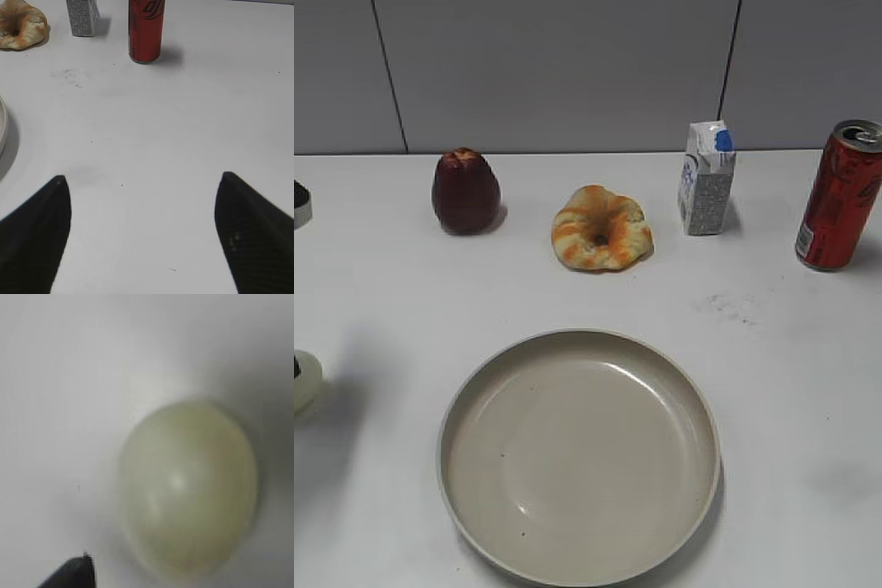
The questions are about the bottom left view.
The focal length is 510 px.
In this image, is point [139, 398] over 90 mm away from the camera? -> yep
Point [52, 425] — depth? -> approx. 179 mm
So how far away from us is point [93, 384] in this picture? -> approx. 176 mm
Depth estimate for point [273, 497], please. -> approx. 172 mm
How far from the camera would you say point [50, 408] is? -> approx. 178 mm
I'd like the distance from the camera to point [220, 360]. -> approx. 170 mm
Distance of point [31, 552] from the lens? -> approx. 182 mm
